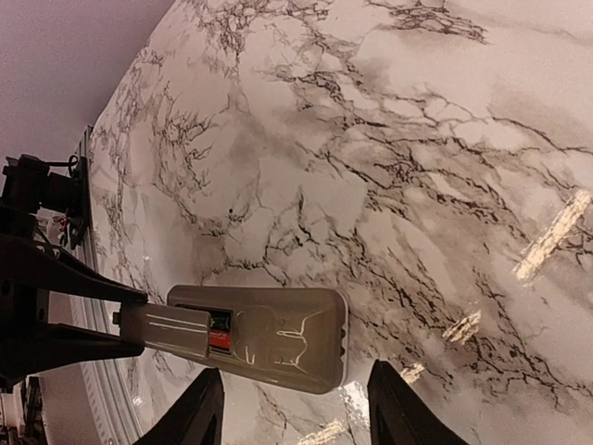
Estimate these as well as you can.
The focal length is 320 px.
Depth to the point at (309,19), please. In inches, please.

About 8.4 in

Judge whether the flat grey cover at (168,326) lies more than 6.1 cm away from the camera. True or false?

True

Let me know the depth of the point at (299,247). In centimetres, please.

About 17.0 cm

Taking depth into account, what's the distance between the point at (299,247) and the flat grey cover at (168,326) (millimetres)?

About 80 mm

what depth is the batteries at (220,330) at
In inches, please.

About 6.3 in

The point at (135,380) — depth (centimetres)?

About 24.5 cm

